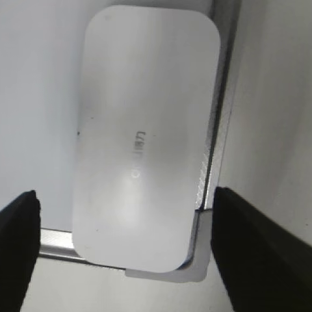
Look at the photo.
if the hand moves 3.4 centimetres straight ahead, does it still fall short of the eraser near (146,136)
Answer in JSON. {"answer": true}
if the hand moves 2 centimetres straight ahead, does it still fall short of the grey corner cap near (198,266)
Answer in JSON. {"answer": true}
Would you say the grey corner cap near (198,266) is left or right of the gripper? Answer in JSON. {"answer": "right"}
